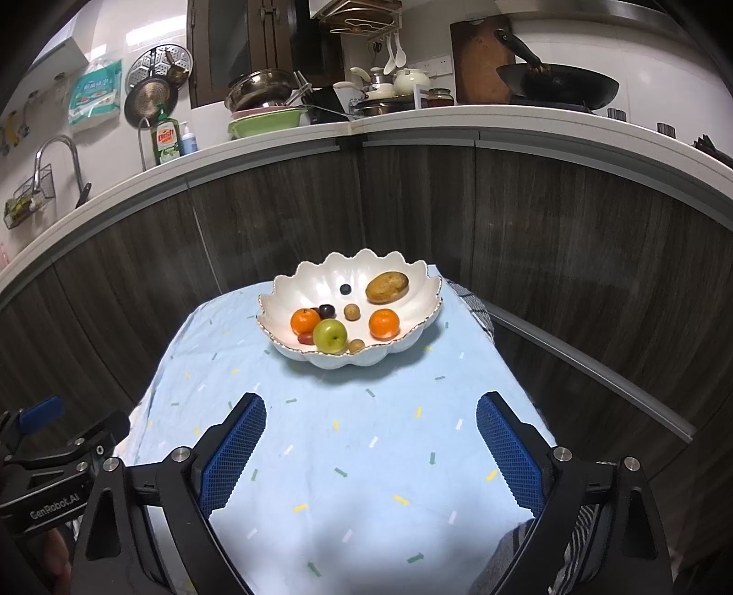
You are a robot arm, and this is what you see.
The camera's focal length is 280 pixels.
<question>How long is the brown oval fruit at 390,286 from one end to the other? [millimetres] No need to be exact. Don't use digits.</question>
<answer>Seventy-eight millimetres.</answer>
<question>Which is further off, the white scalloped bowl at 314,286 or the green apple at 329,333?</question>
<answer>The white scalloped bowl.</answer>
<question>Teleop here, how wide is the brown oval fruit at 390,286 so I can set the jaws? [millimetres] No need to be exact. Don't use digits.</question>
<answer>Fifty-one millimetres.</answer>
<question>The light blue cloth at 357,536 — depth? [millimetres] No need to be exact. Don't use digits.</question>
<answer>One hundred ninety-seven millimetres.</answer>
